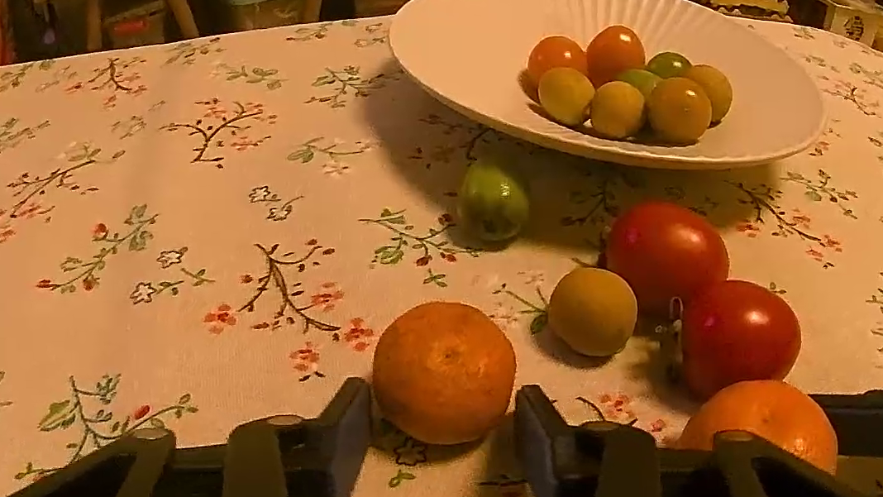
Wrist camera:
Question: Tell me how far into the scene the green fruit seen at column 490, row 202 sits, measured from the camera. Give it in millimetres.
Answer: 211

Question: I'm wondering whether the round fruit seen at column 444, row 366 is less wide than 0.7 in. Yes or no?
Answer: No

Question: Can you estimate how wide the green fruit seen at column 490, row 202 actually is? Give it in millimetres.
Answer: 26

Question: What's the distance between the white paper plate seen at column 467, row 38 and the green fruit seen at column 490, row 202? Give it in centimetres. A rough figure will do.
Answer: 13

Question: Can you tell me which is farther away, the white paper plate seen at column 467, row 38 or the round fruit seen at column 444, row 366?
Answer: white paper plate

